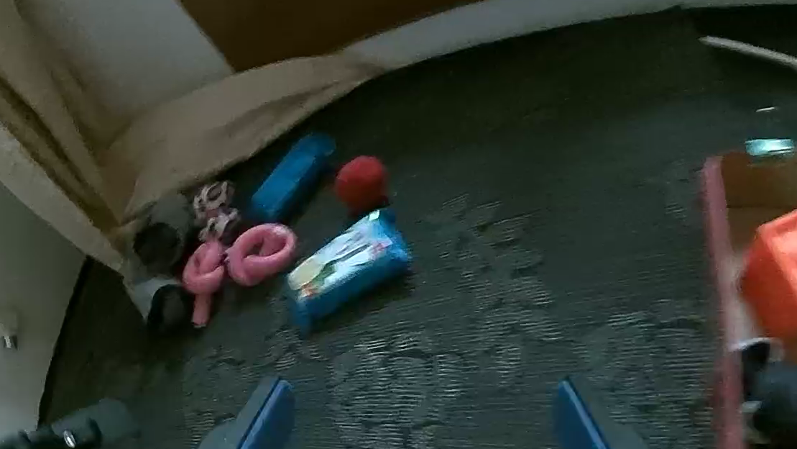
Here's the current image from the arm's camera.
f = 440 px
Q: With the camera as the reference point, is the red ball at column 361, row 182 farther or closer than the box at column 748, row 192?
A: farther
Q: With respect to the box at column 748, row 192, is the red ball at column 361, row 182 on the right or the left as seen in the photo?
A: left
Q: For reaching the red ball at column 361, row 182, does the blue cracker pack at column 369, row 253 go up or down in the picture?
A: up
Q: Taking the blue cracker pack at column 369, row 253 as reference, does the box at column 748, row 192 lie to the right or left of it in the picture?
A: right
